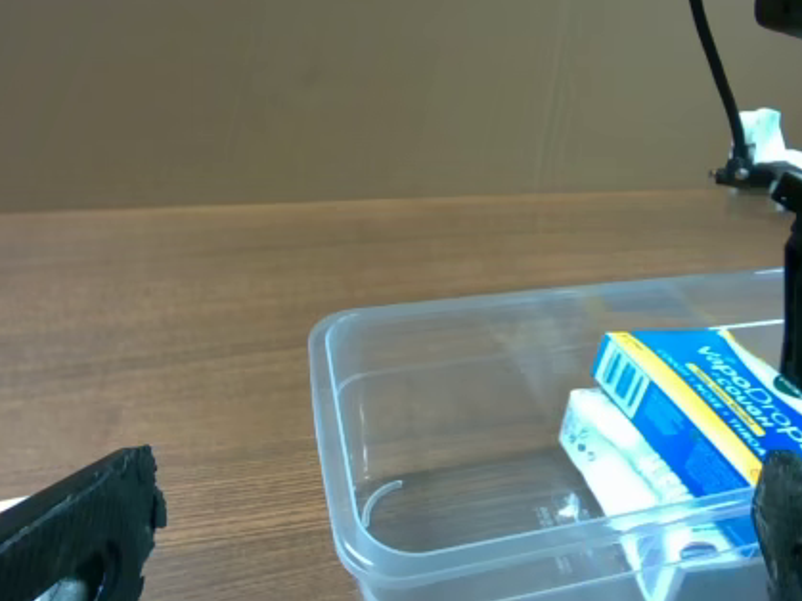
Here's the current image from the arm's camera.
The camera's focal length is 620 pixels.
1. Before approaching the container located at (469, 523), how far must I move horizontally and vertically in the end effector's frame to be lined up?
0.004 metres right, 0.172 metres down
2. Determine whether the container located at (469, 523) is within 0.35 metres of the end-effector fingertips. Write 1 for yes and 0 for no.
1
